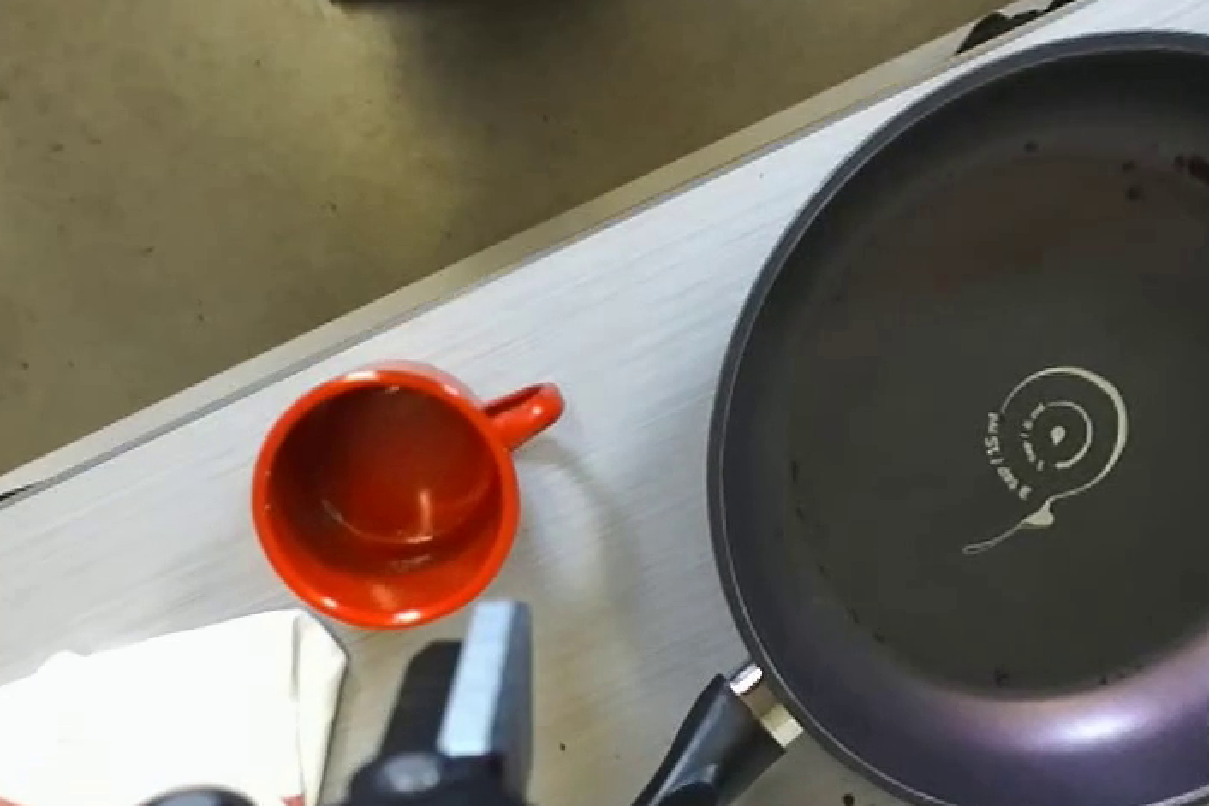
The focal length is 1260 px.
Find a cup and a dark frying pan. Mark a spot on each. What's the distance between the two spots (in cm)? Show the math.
Cup: at (387, 493), depth: about 52.3 cm
Dark frying pan: at (1077, 404), depth: about 54.4 cm
Difference across the image: about 29.7 cm
Depth difference = 54.4 - 52.3 = 2.1 cm
Straight-line distance = sqrt(difference across the image^2 + depth difference^2) = sqrt(29.7^2 + 2.1^2) = 29.8 cm
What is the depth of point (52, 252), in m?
1.427
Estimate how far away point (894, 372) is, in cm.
53.2
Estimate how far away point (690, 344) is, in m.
0.523
